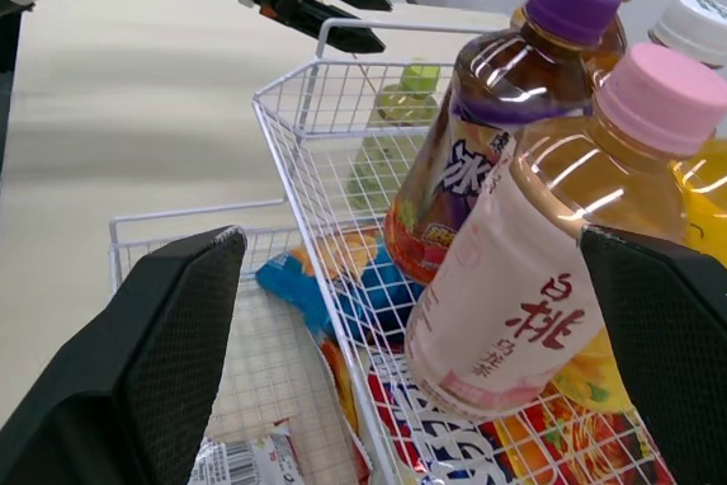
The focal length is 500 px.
What's the pink cap at 668,100's width, in cm?
3
ok so the pink cap at 668,100 and the pink-capped bottle at 506,312, which one is further away from the camera in this shot
pink-capped bottle
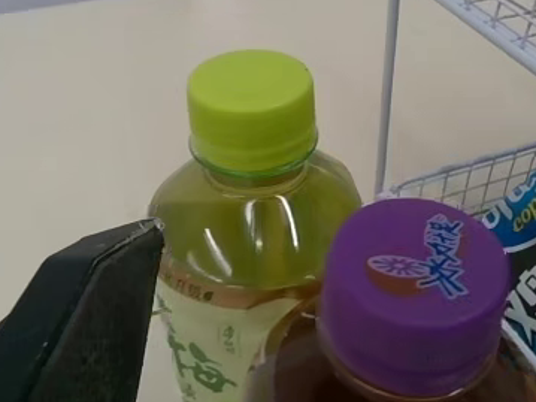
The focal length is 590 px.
What's the purple cap at 415,289's width, in cm?
3
ok so the yellow cap at 250,97 and the purple cap at 415,289, which one is further away from the camera in this shot
yellow cap
